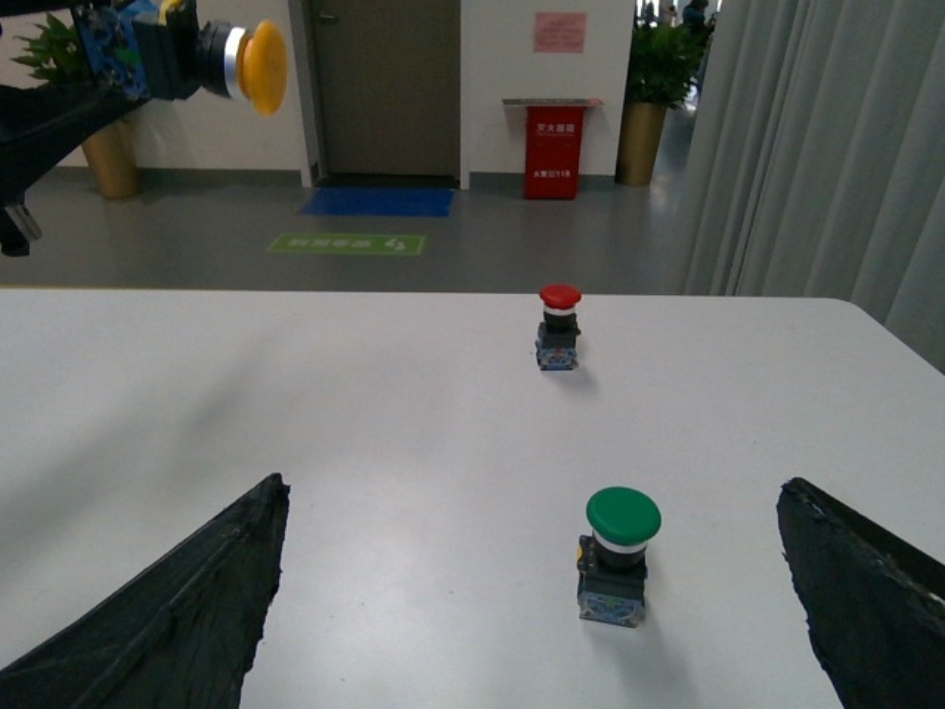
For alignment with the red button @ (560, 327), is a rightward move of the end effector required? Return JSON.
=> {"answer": true}
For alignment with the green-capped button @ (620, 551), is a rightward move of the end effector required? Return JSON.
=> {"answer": true}
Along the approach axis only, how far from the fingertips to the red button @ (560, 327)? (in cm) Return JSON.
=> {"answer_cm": 40.4}
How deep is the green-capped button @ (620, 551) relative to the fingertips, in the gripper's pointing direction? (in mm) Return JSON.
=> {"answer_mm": 130}
